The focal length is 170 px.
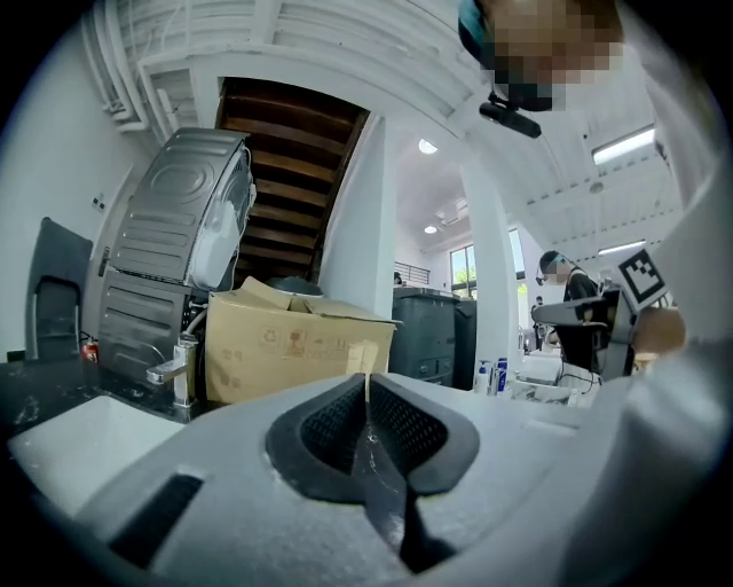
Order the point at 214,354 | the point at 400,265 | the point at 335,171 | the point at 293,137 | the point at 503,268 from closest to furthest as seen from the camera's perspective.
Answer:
the point at 214,354 < the point at 503,268 < the point at 293,137 < the point at 335,171 < the point at 400,265

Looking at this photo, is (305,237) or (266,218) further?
(305,237)

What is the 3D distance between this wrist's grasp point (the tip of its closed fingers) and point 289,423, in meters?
0.067

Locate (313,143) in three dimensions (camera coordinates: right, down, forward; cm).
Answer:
(-46.2, -126.8, 122.8)

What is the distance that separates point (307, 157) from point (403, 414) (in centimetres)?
191.5

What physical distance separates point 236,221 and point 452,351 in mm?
1599

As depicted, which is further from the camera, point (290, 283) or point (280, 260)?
point (280, 260)

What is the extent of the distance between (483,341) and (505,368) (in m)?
0.342

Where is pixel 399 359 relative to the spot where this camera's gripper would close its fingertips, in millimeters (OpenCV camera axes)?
(184, 360, 842)

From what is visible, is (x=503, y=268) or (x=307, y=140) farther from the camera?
(x=307, y=140)

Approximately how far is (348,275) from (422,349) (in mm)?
671

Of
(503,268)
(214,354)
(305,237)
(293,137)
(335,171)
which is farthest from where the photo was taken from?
(305,237)

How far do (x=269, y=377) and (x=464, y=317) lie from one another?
4.703 ft

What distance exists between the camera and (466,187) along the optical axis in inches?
51.90

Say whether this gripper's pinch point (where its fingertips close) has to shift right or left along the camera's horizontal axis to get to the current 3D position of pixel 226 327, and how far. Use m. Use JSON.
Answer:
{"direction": "left", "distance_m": 0.349}

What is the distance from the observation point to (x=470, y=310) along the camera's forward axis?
1.310 meters

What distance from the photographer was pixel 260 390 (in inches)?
14.61

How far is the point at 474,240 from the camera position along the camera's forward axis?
4.010 feet

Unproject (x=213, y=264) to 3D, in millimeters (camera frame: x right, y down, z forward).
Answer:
(-698, -110, 641)

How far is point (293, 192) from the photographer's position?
1.539 metres

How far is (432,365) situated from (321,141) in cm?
198.2

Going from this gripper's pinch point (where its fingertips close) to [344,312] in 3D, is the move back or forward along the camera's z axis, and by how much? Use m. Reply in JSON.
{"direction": "forward", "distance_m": 0.437}

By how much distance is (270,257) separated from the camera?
1.982 meters

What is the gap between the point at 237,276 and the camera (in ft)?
6.734

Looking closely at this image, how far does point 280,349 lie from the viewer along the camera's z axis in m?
0.391

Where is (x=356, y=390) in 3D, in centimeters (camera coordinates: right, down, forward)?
(-0.5, 6.1, 9.4)

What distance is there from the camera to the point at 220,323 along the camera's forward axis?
0.348 m
